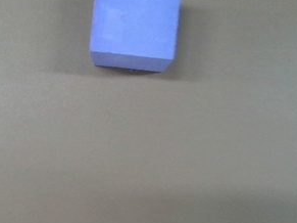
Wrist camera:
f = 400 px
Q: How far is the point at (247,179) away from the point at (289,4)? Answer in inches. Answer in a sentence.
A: The direct distance between the point at (247,179) and the point at (289,4) works out to 5.9 inches.
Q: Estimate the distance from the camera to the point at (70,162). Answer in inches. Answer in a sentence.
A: Looking through the camera, the point at (70,162) is about 13.2 inches away.
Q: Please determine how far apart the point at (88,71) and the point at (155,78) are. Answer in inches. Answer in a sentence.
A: The point at (88,71) and the point at (155,78) sit about 2.3 inches from each other.
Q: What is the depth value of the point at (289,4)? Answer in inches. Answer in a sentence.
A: In camera coordinates, the point at (289,4) has a depth of 14.2 inches.
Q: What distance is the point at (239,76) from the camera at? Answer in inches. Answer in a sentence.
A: By my estimate, the point at (239,76) is 13.9 inches from the camera.
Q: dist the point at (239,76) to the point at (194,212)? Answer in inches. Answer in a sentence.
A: From the point at (239,76) to the point at (194,212) it is 4.8 inches.
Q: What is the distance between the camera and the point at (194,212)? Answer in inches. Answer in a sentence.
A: The image puts the point at (194,212) at a depth of 13.6 inches.
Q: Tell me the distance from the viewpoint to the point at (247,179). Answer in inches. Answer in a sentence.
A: Looking through the camera, the point at (247,179) is about 13.8 inches away.
